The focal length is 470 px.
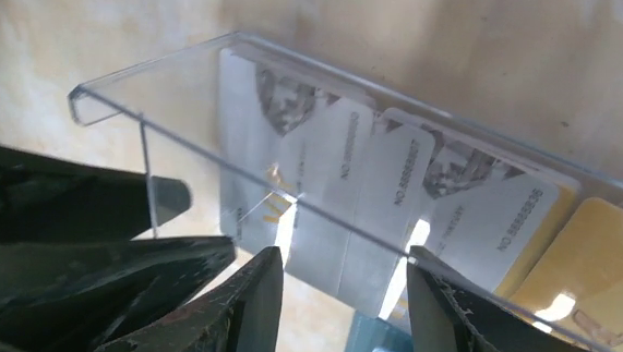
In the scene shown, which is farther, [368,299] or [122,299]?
[368,299]

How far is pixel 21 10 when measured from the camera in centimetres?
22.8

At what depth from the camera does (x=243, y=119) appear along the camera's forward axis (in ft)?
0.57

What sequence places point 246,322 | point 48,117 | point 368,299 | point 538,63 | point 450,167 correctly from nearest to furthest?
point 246,322, point 538,63, point 450,167, point 368,299, point 48,117

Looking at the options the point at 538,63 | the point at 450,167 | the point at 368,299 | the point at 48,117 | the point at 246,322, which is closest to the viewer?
the point at 246,322

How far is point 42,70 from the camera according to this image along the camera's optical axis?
244 mm

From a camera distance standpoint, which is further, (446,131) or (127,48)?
(127,48)

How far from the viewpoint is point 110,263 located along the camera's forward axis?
134 mm

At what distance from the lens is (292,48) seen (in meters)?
0.16

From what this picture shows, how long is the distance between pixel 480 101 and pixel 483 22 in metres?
0.02

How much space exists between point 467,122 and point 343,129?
4.0cm

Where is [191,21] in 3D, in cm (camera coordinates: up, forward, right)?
(5.6, 17.7, -4.3)

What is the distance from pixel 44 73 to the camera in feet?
0.80

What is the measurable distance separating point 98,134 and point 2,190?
10.7cm

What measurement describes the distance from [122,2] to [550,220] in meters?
0.17

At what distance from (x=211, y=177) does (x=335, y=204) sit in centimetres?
7.3

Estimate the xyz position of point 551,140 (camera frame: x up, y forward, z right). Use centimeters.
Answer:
(1.0, 12.6, 6.7)

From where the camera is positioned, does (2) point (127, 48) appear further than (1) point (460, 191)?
Yes

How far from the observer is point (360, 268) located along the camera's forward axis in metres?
0.18

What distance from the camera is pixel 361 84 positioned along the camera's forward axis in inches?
5.93

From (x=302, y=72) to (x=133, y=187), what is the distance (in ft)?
0.24

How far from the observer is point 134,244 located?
0.482ft

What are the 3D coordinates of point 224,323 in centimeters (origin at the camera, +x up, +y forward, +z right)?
(-2.7, 8.8, -1.6)
